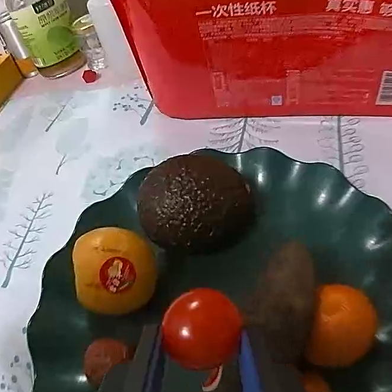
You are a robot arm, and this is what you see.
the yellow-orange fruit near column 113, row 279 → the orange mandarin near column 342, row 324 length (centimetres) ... 12.0
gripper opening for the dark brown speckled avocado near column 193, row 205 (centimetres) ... 7.3
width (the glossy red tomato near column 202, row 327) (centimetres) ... 2.7
